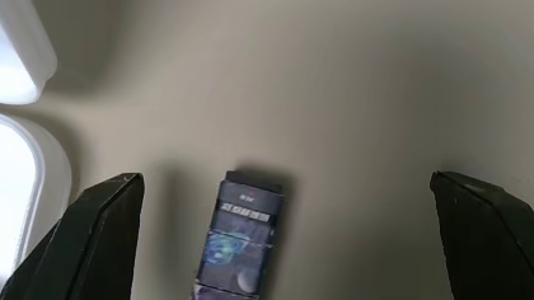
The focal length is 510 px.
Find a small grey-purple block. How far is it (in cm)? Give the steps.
Location: (234, 254)
Edges: (202, 252), (266, 269)
Size in pixels = sqrt((266 - 202)^2 + (269 - 252)^2) = 66 px
Actual size: about 1.6 cm
Depth = focal length * actual size / size in pixels = 510 * 1.6 / 66 = 12.4 cm
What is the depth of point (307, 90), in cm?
13.1
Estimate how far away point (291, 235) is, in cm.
13.2
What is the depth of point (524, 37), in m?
0.126
